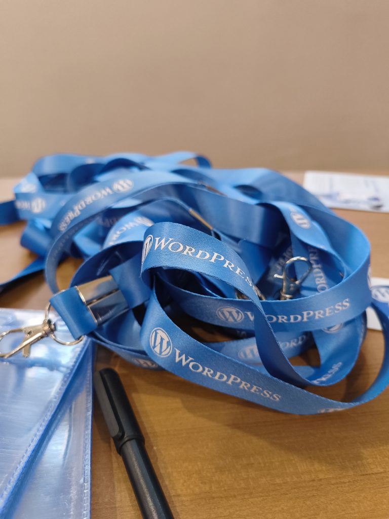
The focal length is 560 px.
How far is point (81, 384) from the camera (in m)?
0.24
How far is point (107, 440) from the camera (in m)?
0.23
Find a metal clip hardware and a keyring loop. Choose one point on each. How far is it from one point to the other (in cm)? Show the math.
Metal clip hardware: pixel (102, 298), depth ≈ 25.8 cm
Keyring loop: pixel (53, 330), depth ≈ 24.7 cm
Offset across the image ≈ 2.4 cm
Depth offset = 25.8 - 24.7 = 1.1 cm
Distance = sqrt(offset across the image^2 + depth offset^2) = sqrt(2.4^2 + 1.1^2) = 2.6 cm
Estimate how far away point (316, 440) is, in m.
0.23
